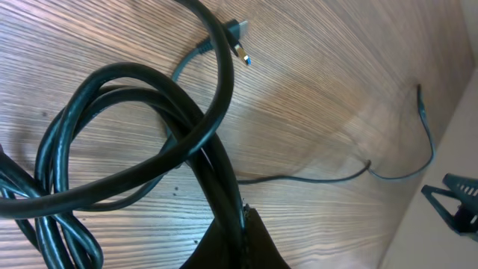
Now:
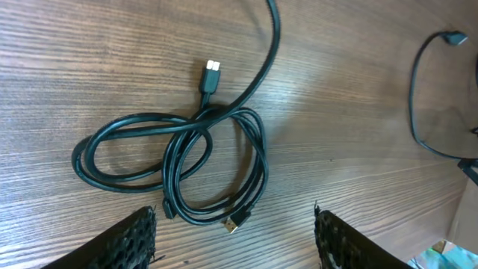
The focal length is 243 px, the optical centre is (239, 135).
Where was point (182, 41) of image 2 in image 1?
[248, 66]
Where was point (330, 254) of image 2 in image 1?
on the gripper
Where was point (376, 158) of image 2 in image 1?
[343, 189]
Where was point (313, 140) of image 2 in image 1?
[306, 162]
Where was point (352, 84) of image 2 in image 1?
[341, 126]
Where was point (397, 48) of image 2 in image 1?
[374, 107]
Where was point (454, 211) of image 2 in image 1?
[385, 249]
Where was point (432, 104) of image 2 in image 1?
[387, 156]
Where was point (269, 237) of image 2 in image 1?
hidden
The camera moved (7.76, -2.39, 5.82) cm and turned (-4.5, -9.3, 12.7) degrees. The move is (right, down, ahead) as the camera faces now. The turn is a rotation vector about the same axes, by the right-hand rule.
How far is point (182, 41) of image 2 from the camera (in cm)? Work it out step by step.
Match in image 1: (248, 66)
Lens distortion: small
Without the rotation = (248, 66) rotated by (4.5, 9.3, -12.7) degrees = (270, 39)
Shift in x = 270 − 182 = 88 px
Pixels from centre = 270 − 239 = 31 px
Depth = (focal length × move right − pixels from centre × move ahead) ÷ shift = (243 × 7.76 − 31 × 5.82) ÷ 88 = (1885.68 − 180.42) ÷ 88 = 1705.26 ÷ 88 = 19.4 cm
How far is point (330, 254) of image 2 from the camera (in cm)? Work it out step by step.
Match in image 1: it moves with the camera, so can't triangulate
Depth ≈ 8.3 cm
